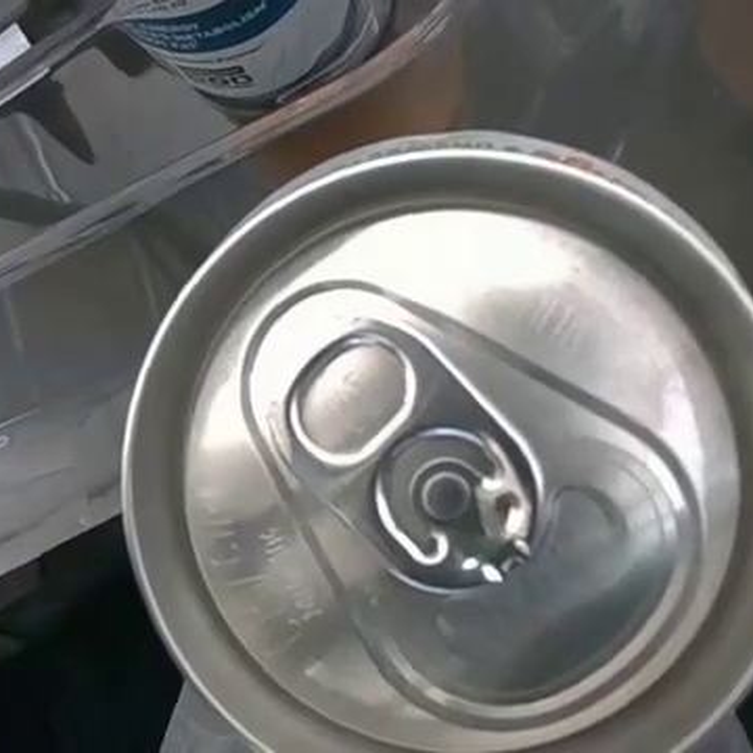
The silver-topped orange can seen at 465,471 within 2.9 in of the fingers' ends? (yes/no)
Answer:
yes
